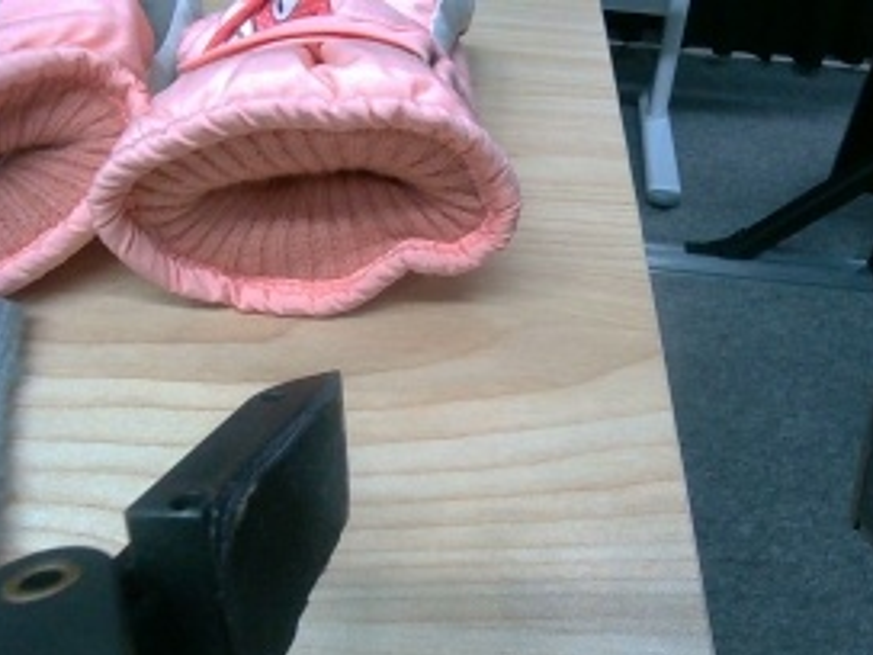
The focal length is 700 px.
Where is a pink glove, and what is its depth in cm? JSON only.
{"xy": [303, 191], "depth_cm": 17.4}
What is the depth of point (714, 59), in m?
1.939
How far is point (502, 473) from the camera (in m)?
0.151
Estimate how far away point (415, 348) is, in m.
0.177
